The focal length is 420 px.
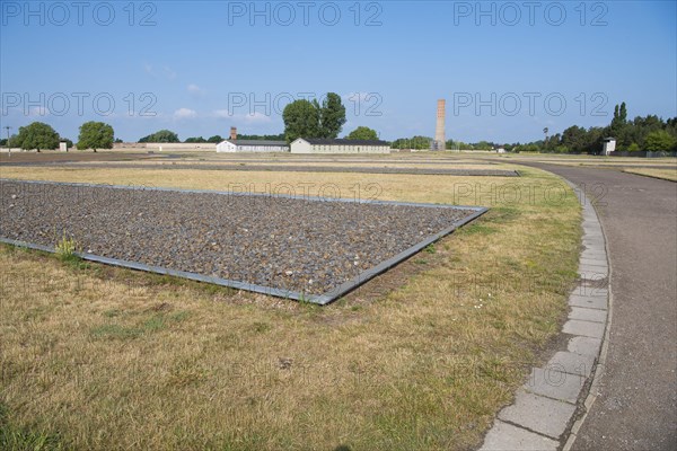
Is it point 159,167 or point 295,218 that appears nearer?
point 295,218

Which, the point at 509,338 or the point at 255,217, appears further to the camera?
the point at 255,217

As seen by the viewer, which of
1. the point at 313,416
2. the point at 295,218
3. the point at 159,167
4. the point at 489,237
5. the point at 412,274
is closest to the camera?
the point at 313,416

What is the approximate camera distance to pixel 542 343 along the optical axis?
11.9 feet

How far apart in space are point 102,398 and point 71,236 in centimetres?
606

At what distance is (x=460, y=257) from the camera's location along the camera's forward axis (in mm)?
6594

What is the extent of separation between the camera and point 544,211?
1123 centimetres

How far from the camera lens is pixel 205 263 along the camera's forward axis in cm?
595

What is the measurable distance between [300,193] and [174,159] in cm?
4435

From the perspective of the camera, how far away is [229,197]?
13.2 m

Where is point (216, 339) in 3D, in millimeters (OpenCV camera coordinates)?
(-1060, 992, 3645)

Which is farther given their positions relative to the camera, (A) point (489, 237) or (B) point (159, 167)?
(B) point (159, 167)

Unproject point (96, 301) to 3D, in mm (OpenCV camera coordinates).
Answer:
(-2622, 825, 4559)

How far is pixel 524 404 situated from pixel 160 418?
2.31m

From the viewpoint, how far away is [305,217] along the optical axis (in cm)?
970

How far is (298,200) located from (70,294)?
851cm

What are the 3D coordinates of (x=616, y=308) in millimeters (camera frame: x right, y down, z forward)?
(2980, 888, 4508)

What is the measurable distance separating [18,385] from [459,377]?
3.10 m

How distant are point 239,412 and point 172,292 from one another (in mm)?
2625

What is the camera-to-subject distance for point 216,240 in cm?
728

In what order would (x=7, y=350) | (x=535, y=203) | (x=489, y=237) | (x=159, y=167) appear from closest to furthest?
(x=7, y=350) < (x=489, y=237) < (x=535, y=203) < (x=159, y=167)

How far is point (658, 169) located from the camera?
1215 inches

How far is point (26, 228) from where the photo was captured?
8.49m
